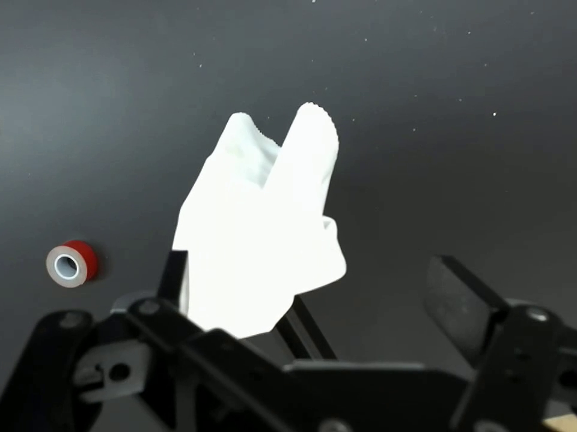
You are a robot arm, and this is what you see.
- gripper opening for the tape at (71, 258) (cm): 5.9
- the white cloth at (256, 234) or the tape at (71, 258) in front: white cloth
